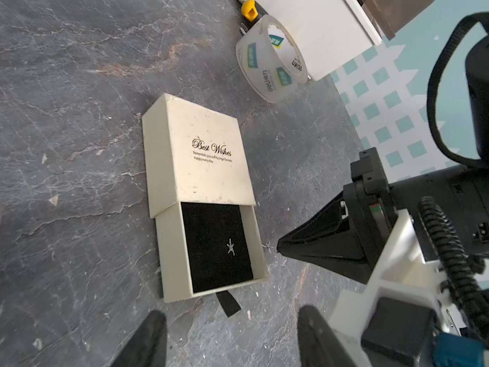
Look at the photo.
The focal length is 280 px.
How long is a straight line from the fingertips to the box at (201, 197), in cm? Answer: About 10.2 centimeters.
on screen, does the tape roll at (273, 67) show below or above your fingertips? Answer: The tape roll at (273, 67) appears above the fingertips in the picture.
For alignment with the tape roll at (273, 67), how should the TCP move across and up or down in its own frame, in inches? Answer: Shift 2.2 inches right and 1.4 inches up.
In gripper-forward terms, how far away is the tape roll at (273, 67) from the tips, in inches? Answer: It's 12.3 inches.
